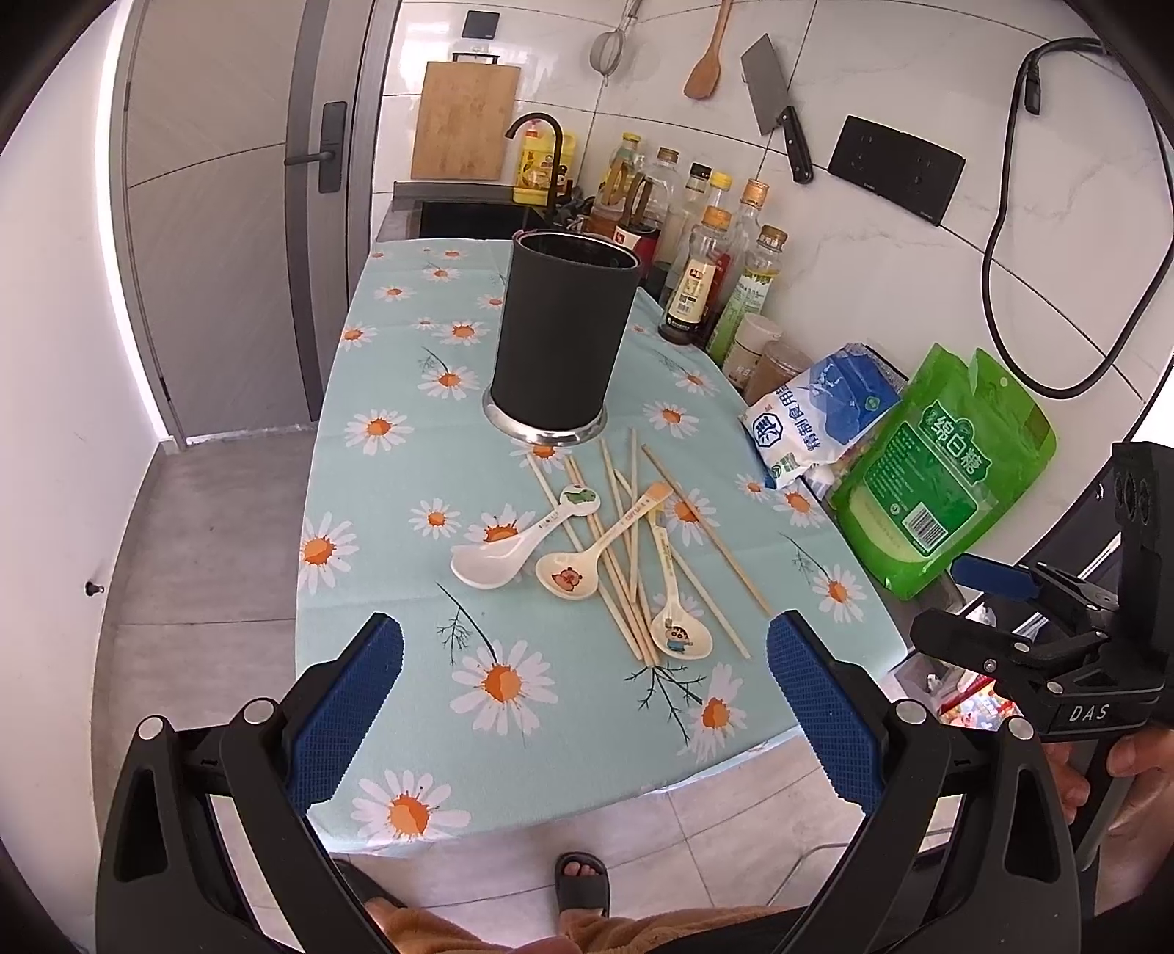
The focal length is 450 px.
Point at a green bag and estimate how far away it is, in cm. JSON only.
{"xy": [963, 442], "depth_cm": 29.8}
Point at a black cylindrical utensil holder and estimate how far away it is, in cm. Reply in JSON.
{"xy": [572, 286], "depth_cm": 30.3}
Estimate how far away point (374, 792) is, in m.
0.18
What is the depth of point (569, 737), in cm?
23.5
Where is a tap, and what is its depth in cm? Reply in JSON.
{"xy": [552, 194], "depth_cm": 102.0}
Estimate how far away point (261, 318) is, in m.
1.11
